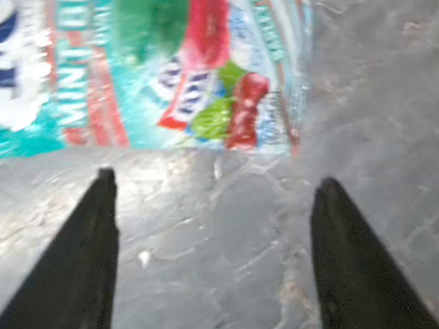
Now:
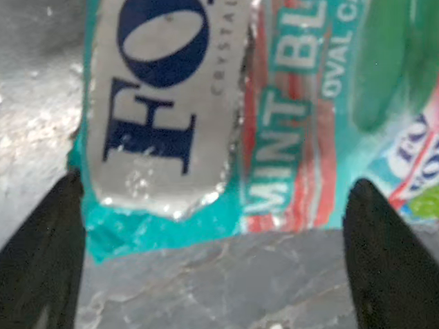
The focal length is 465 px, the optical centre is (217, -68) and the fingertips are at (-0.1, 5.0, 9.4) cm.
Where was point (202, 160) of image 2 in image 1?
[24, 88]
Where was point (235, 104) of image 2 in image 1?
[39, 52]
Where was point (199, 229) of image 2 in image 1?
[35, 141]
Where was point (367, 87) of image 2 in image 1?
[124, 37]
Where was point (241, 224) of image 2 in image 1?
[59, 134]
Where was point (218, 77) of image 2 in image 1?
[27, 36]
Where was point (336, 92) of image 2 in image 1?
[105, 41]
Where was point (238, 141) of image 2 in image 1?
[45, 75]
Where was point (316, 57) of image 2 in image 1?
[87, 20]
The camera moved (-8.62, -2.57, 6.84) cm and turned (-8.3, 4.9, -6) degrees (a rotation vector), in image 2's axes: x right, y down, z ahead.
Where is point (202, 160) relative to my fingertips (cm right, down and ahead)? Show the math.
Same point in image 1: (24, 88)
Lens distortion: small
Without the rotation = (24, 88) rotated by (8.3, -4.9, 6) degrees = (-29, -2)
Parallax in x = -29 - 202 = -231 px
Pixels from centre = -29 - 217 = -246 px
Depth = (focal length * move right - pixels from centre * move ahead) / parallax = (465 * (-8.62) - (-246) * 6.84) / (-231) = (-4008.3 - (-1682.64)) / (-231) = -2325.66 / (-231) = 10.1 cm
Right of the camera ≈ -0.3 cm
Down from the camera ≈ 4.6 cm
Offset = (right, down, depth) - fingertips = (-0.3, 4.6, 10.1) - (-0.1, 5.0, 9.4) = (-0.2, -0.4, 0.7) cm
Would the fingertips close on that exact spot? maybe
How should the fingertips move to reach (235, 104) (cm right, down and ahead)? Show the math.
Same point in image 1: (39, 52)
Lens distortion: small
Without the rotation = (39, 52) rotated by (8.3, -4.9, 6) degrees = (-12, -36)
Parallax in x = -12 - 235 = -247 px
Pixels from centre = -12 - 217 = -229 px
Depth = (focal length * move right - pixels from centre * move ahead) / parallax = (465 * (-8.62) - (-229) * 6.84) / (-247) = (-4008.3 - (-1566.36)) / (-247) = -2441.94 / (-247) = 9.9 cm
Right of the camera ≈ 0.4 cm
Down from the camera ≈ 3.4 cm
Offset = (right, down, depth) - fingertips = (0.4, 3.4, 9.9) - (-0.1, 5.0, 9.4) = (0.5, -1.6, 0.5) cm
Would the fingertips close on that exact spot? maybe
